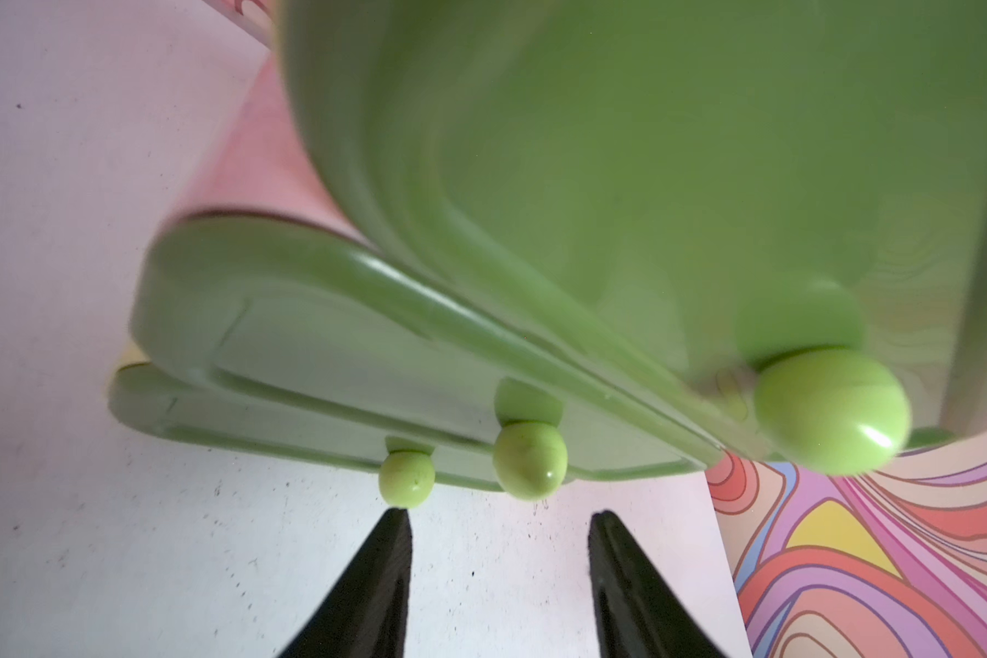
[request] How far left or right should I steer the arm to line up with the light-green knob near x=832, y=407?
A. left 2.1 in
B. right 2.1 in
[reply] B
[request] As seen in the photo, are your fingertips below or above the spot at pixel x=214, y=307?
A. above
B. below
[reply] B
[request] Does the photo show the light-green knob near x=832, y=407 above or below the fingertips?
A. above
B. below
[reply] A
